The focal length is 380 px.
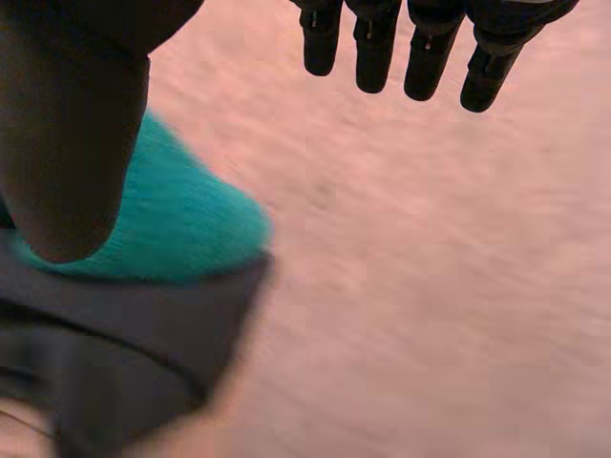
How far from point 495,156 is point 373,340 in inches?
15.43

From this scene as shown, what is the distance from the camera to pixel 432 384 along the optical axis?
71.4cm

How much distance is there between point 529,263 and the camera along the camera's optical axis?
70.2cm

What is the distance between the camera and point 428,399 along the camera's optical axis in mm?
718

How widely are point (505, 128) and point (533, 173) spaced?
0.327 feet

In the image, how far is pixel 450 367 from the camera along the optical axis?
714mm

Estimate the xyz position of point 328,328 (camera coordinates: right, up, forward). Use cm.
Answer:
(4.7, -18.2, 66.7)

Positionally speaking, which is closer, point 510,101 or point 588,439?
point 510,101

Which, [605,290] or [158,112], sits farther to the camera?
[605,290]

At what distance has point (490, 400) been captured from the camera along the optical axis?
2.421ft

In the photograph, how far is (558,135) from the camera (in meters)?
0.67

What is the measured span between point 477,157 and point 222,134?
1.431ft

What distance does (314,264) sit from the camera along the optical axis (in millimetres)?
645

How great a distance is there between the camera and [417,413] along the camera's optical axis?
2.360 ft

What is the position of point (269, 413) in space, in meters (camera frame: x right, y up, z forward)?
(-0.059, -0.340, 0.677)

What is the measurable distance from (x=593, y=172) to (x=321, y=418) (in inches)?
26.74

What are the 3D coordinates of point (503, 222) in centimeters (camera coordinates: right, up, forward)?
(36.6, 0.6, 68.1)

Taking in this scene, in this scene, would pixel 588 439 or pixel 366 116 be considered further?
pixel 588 439

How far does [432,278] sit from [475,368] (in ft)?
0.69

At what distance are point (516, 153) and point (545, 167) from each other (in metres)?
0.07

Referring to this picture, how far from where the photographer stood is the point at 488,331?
28.07 inches
